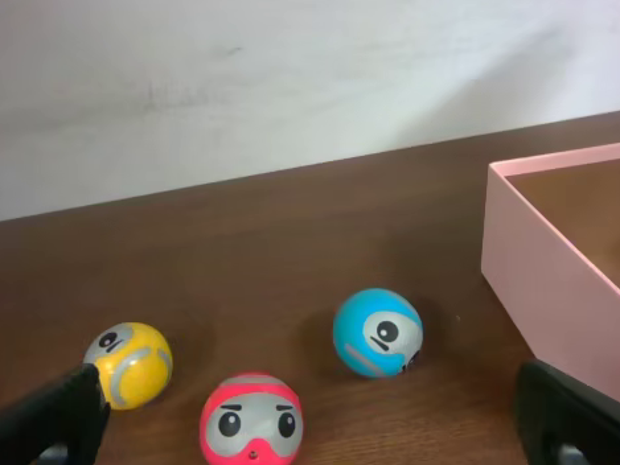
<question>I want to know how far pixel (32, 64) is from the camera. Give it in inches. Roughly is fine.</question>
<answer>21 in</answer>
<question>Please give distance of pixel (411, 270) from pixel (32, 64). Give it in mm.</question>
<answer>512 mm</answer>
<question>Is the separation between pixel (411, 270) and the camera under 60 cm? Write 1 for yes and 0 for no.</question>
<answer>1</answer>
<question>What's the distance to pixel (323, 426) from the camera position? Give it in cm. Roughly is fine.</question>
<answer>27 cm</answer>
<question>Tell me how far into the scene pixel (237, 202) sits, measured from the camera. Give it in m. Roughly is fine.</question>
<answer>0.55 m</answer>
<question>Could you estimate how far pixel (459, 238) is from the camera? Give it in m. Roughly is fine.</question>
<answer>0.42 m</answer>
